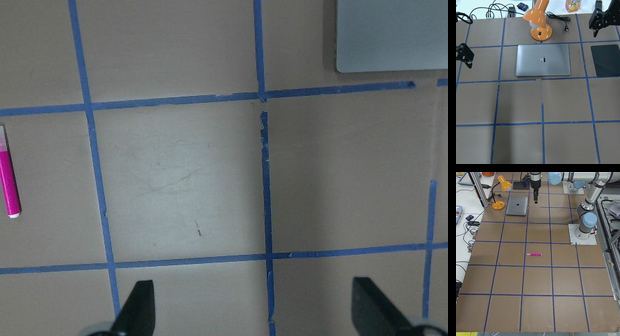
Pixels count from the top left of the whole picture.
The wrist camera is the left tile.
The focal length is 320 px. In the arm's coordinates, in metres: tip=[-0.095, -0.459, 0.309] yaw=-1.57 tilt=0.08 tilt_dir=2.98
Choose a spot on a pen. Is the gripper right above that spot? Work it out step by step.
Pen: pixel (7, 178)
Where the gripper would land: (237, 169)
Gap right in the image ≈ -0.327 m
Gap up in the image ≈ -0.011 m
Image right, in the arm's axes = (cos(yaw), sin(yaw)) = (cos(-1.57), sin(-1.57)) = (0.001, -1.000)
Image up, in the arm's axes = (-sin(yaw), cos(yaw)) = (1.000, 0.001)
Move = gap right × image right + gap up × image up = -0.327 × (0.001, -1.000) + (-0.011) × (1.000, 0.001) = (-0.011, 0.327) m
New position = tip + move = (-0.095, -0.459) + (-0.011, 0.327) = (-0.106, -0.132) m
Distance to move = √((-0.011)² + 0.327²) = 0.327 m
Lined up (within 0.02 m)? 0.327 ≥ 0.02, so no
